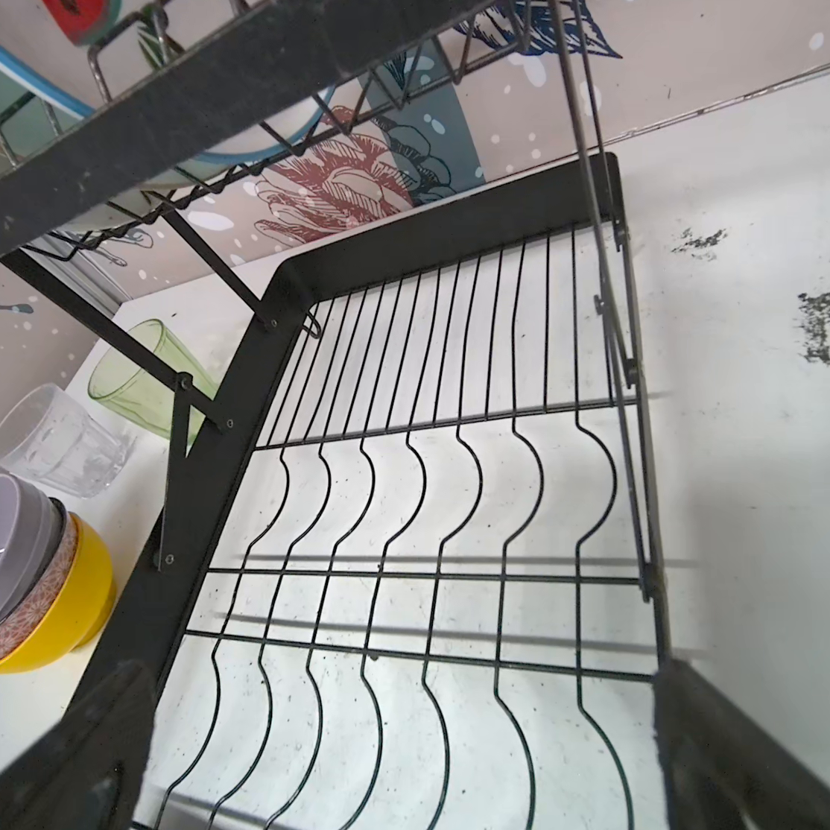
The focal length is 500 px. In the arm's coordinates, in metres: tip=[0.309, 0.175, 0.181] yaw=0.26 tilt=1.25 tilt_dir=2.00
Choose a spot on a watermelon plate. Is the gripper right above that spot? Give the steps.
Watermelon plate: at (70, 5)
Where the gripper would land: (586, 791)
Offset right in the image ≈ -0.046 m
Offset up in the image ≈ 0.138 m
Image right, in the arm's axes = (cos(yaw), sin(yaw)) = (cos(0.26), sin(0.26)) = (0.966, 0.257)
Image up, in the arm's axes = (-sin(yaw), cos(yaw)) = (-0.257, 0.966)
Move = offset right · image right + offset up · image up = -0.046 · (0.966, 0.257) + 0.138 · (-0.257, 0.966) = (-0.080, 0.121) m
Target = tip + move = (0.309, 0.175) + (-0.080, 0.121) = (0.229, 0.296) m
Length of the move = √((-0.080)² + 0.121²) = 0.145 m
Lined up (within 0.02 m)? 0.145 ≥ 0.02, so no
